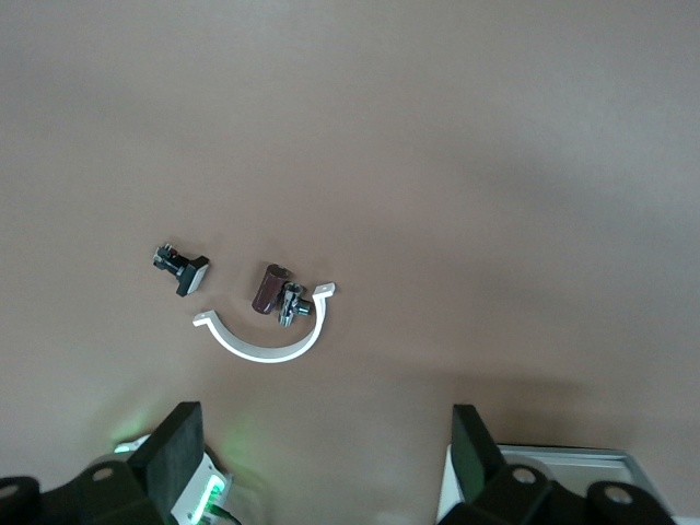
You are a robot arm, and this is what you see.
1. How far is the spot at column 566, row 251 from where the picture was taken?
around 20.5 in
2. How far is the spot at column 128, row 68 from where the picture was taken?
around 18.1 in
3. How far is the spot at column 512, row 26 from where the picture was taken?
around 16.7 in
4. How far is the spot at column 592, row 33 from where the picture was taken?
around 16.6 in
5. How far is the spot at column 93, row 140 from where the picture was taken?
around 19.5 in
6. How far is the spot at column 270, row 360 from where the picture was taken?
around 23.1 in
